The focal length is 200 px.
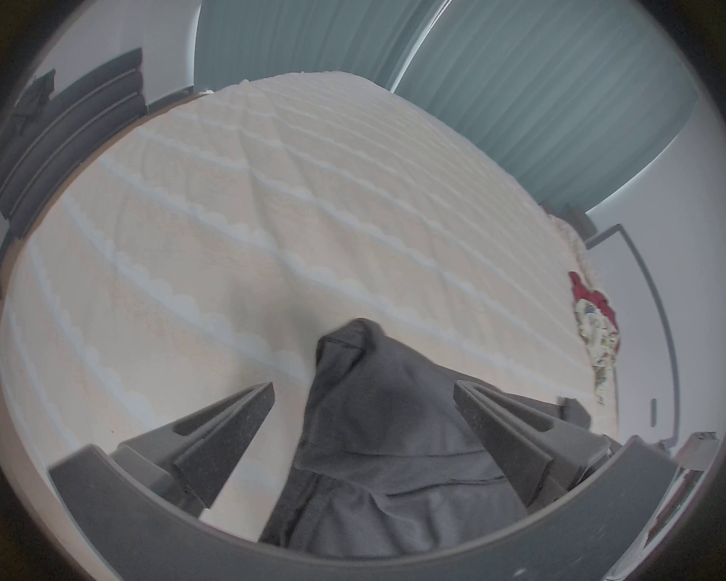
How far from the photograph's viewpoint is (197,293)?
0.385ft

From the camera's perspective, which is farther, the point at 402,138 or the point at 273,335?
the point at 402,138

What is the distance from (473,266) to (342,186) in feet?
0.684

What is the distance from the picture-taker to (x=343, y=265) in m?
0.174

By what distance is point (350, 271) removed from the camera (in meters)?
0.174

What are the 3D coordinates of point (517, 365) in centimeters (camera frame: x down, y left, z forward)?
(10.3, -21.2, 21.5)

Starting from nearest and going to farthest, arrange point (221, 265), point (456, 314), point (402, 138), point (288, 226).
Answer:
point (221, 265) → point (288, 226) → point (456, 314) → point (402, 138)

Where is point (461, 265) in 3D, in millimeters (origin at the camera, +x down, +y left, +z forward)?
(-33, -132, 245)

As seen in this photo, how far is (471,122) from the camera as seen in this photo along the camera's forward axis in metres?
0.892

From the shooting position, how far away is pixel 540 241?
1.726 feet

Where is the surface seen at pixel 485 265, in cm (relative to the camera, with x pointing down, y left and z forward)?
(-3.9, -19.2, 27.5)

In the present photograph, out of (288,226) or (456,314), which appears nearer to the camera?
(288,226)

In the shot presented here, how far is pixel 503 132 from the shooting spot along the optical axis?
0.868m

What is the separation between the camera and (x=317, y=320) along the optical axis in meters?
0.145

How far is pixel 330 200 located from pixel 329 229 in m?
0.043

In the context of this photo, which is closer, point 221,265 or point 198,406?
point 198,406

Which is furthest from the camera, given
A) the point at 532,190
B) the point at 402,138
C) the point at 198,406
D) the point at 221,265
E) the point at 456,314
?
the point at 532,190

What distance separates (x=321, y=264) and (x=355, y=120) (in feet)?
1.258

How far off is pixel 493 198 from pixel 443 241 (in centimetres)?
38.4

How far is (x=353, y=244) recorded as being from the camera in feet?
0.618

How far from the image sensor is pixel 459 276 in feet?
0.772

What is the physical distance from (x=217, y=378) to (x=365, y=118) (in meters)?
0.535

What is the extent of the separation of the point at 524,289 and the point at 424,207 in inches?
9.89
